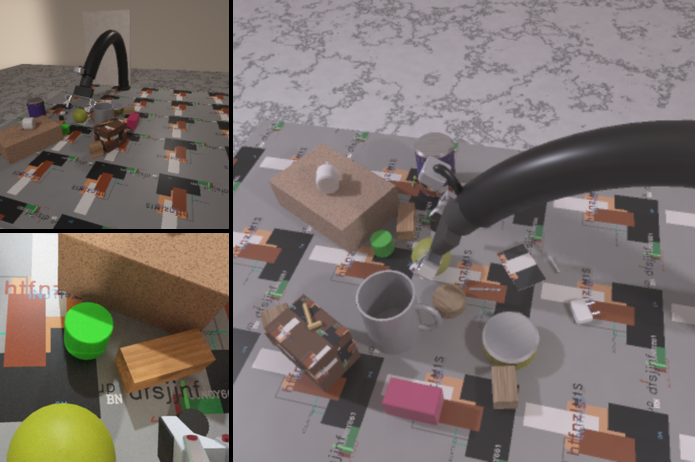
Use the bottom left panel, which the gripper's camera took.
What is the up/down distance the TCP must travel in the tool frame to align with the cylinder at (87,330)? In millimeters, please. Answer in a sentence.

The up/down move of the end effector in its own frame that lines it up with the cylinder at (87,330) is 49 mm up.

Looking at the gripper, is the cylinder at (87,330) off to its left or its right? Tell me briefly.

The cylinder at (87,330) is positioned to the gripper's right.

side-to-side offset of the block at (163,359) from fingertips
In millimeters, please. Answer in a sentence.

The sideways correction needed to align the end effector with the block at (163,359) is 70 mm to the right.

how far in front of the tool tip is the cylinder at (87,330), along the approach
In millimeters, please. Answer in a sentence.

The cylinder at (87,330) lies ahead of the gripper tips, along the gripper axis, by 80 mm.

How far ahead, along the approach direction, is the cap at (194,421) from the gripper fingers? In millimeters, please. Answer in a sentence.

The approach-axis offset between the TCP and the cap at (194,421) is 46 mm.

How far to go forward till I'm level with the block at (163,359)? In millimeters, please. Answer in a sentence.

The approach depth from the fingertips to the block at (163,359) is about 75 mm.

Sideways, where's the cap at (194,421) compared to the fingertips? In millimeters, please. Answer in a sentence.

The off-center distance of the cap at (194,421) from the gripper centerline is 86 mm to the right.

